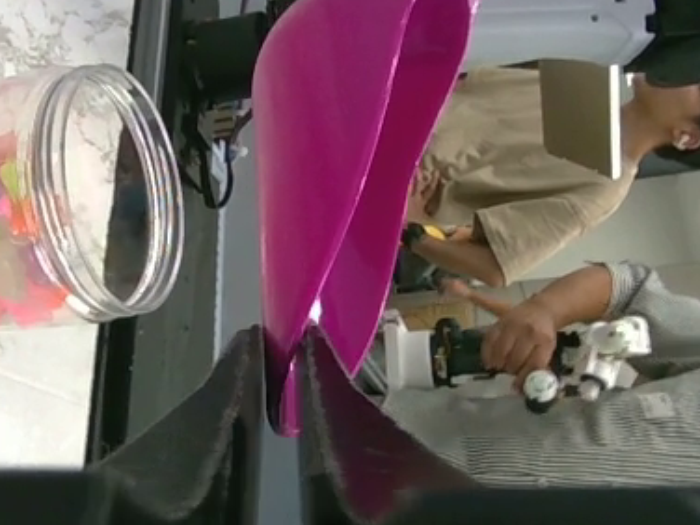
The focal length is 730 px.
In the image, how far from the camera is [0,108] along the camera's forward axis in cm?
22.0

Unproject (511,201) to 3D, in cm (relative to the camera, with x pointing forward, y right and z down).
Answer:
(159.4, 34.0, -13.0)

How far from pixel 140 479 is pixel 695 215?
405.5 centimetres

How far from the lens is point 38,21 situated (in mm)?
365

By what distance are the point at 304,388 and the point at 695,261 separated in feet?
12.659

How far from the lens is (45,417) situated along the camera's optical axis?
13.20 inches

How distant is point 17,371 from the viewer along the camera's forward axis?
1.044ft

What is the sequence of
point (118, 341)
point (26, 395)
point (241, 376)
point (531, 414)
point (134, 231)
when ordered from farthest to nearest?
1. point (531, 414)
2. point (118, 341)
3. point (26, 395)
4. point (134, 231)
5. point (241, 376)

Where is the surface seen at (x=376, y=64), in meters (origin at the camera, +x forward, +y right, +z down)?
(0.150, 0.005, -0.041)

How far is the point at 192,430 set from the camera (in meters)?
0.089

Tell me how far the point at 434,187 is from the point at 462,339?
0.519m

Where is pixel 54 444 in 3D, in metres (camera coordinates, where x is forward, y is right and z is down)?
(0.340, -0.142, 0.087)

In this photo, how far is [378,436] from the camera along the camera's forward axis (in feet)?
0.294

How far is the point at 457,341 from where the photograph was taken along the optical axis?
47.79 inches

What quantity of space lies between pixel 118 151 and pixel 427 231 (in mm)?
1396

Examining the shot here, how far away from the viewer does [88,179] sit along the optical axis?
22.2cm

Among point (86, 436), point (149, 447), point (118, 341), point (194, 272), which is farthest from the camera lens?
point (194, 272)

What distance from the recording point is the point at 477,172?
5.275 ft

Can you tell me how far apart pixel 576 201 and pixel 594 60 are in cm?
102.5

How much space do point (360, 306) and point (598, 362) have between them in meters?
0.828

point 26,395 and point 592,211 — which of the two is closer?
point 26,395

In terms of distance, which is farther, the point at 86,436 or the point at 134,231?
the point at 86,436

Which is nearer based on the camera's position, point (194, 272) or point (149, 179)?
point (149, 179)
